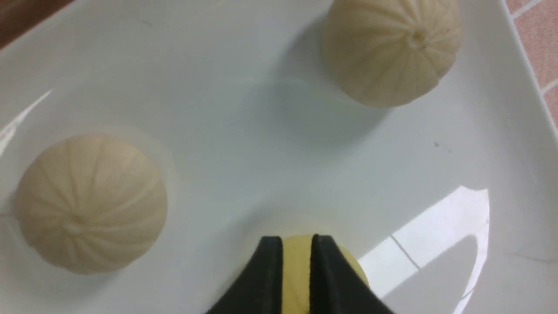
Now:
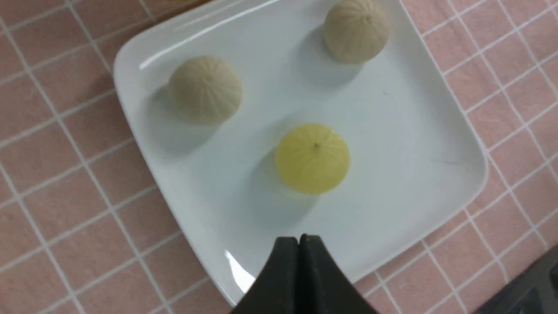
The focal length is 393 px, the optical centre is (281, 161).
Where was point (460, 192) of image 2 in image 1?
[548, 282]
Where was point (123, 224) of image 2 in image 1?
out of view
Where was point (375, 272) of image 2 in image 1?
out of view
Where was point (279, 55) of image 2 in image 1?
[239, 93]
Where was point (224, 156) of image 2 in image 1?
[155, 291]
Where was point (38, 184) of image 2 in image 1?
out of view
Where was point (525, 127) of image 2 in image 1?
out of view
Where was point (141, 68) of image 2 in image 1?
out of view
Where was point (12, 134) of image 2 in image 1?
out of view
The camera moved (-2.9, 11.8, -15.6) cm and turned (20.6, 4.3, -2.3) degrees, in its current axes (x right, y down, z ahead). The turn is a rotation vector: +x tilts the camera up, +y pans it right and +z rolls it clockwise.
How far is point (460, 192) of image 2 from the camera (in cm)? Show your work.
In image 1: (548, 282)
Lens distortion: small
Without the rotation = (548, 282) rotated by (-20.6, -4.3, 2.3) degrees = (547, 465)
Shift in y = 465 − 192 = 273 px
Pixels from centre = 465 − 161 = 304 px
Depth = (focal length × move down − pixels from centre × move ahead) / shift = (393 × 11.8 − 304 × (-15.6)) / 273 = (4637.4 − (-4742.4)) / 273 = 9379.8 / 273 = 34.4 cm
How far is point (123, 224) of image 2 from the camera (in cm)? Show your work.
In image 1: out of view, so can't triangulate
Estimated depth ≈ 28.3 cm
